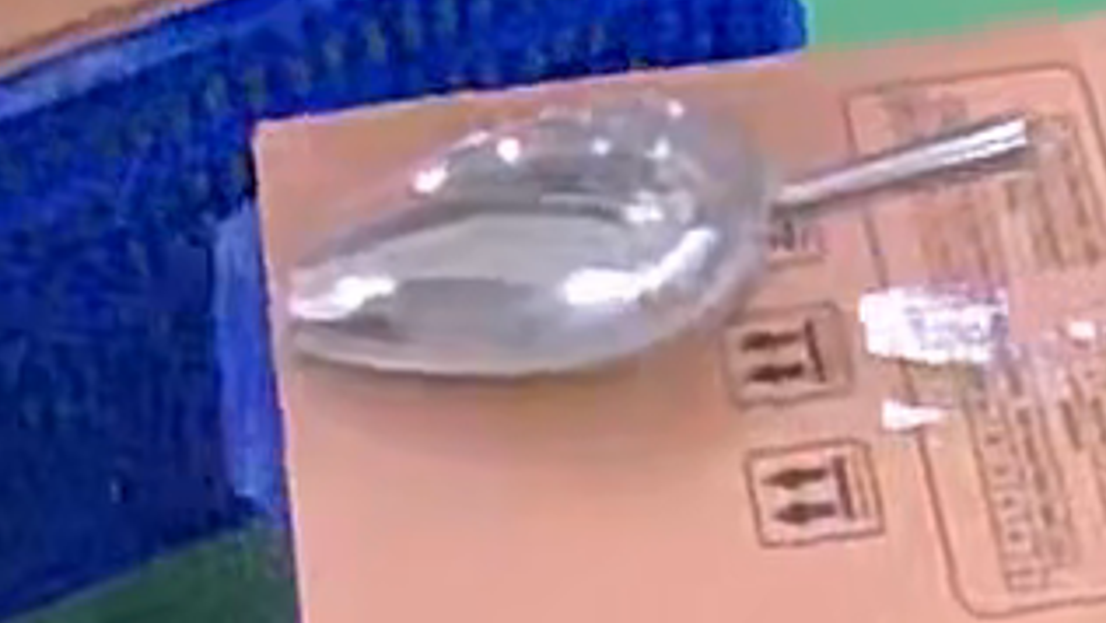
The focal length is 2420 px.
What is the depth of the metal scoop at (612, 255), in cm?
76.3
